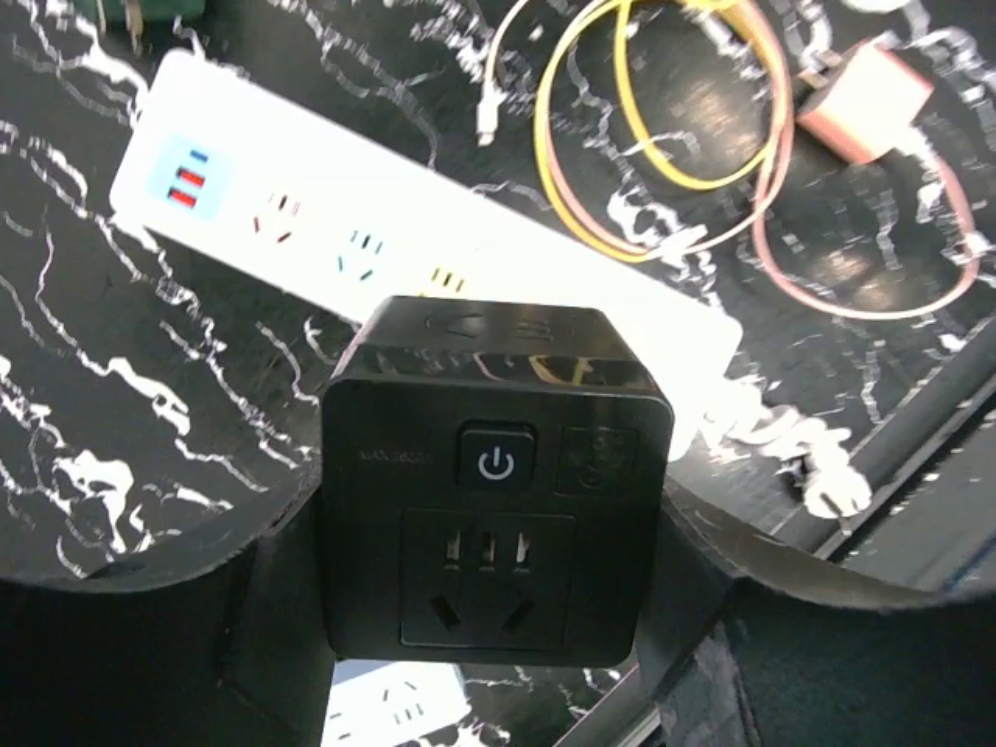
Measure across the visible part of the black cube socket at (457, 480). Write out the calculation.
Physical size ≈ 5.7 cm
Opposite edges: (323, 475), (662, 488)
Apparent size = √((662 - 323)² + (488 - 475)²) = 339 px
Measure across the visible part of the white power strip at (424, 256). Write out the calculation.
Physical size ≈ 29.8 cm
Opposite edges: (137, 126), (715, 387)
Apparent size = √((715 - 137)² + (387 - 126)²) = 634 px
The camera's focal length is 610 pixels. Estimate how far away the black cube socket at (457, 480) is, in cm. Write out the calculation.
Distance from the camera = focal length · physical size / apparent size = 610 · 5.7 / 339 = 10.3 cm
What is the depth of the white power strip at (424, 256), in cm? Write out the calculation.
Distance from the camera = focal length · physical size / apparent size = 610 · 29.8 / 634 = 28.7 cm
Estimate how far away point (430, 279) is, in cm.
28.8
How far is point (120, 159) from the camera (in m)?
0.30
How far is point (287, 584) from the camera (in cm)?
9.1
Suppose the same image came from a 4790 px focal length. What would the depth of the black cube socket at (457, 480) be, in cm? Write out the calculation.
Distance from the camera = focal length · physical size / apparent size = 4790 · 5.7 / 339 = 80.5 cm
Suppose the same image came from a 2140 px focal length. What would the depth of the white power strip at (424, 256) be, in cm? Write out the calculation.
Distance from the camera = focal length · physical size / apparent size = 2140 · 29.8 / 634 = 100.6 cm
